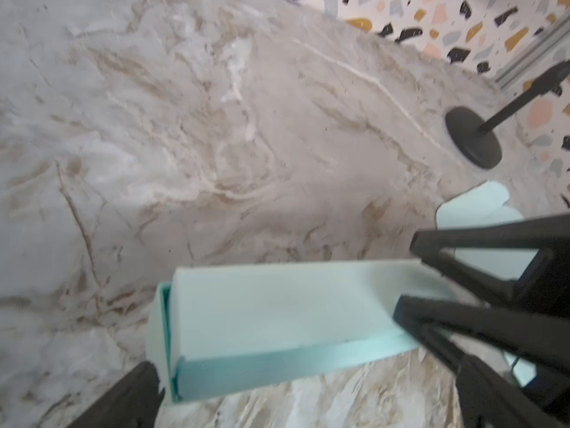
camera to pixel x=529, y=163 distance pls Around 55.7 cm
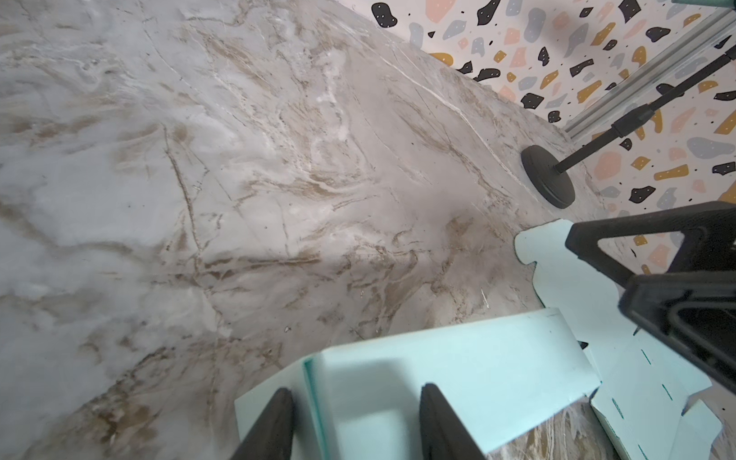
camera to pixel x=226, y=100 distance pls Around 24.5 cm
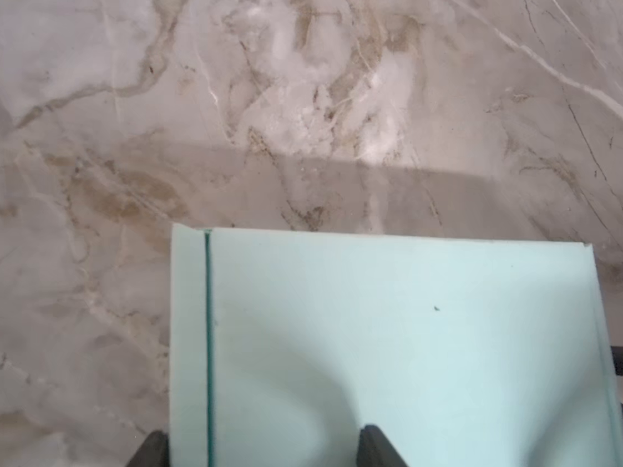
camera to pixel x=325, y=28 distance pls Around 17.6 cm
